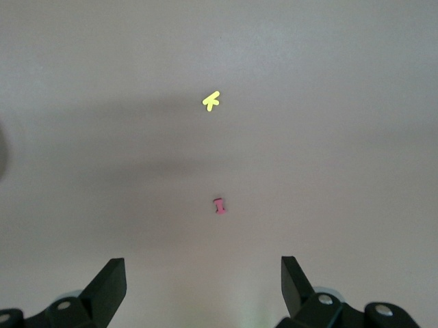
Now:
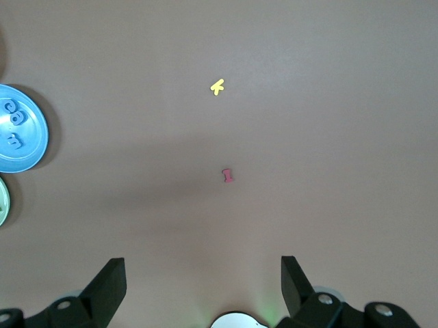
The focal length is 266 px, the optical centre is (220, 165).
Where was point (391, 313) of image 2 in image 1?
on the gripper
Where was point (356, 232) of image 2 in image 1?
[361, 267]
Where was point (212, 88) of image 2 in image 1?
[205, 102]
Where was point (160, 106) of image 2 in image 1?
[137, 121]
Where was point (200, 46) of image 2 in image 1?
[190, 46]
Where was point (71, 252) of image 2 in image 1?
[28, 290]
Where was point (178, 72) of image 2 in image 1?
[162, 79]
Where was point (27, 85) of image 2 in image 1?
out of view
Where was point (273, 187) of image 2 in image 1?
[273, 219]
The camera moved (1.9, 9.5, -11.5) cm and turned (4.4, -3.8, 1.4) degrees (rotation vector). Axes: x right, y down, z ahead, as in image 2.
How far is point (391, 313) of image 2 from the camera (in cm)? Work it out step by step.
Match in image 1: it moves with the camera, so can't triangulate
Depth by eye ≈ 9.1 cm
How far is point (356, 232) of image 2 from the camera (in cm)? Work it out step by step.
Match in image 1: (361, 267)
Lens distortion: small
Corrected for the turn = (361, 267) rotated by (-4.4, 3.8, -1.4) degrees = (393, 292)
Shift in y = 292 - 232 = 60 px
Pixels from centre = 292 - 165 = 127 px
Depth = (focal length × move down - pixels from centre × move ahead) / shift = (266 × 9.5 - 127 × (-11.5)) / 60 = (2527 - (-1460.5)) / 60 = 3987.5 / 60 = 66.5 cm
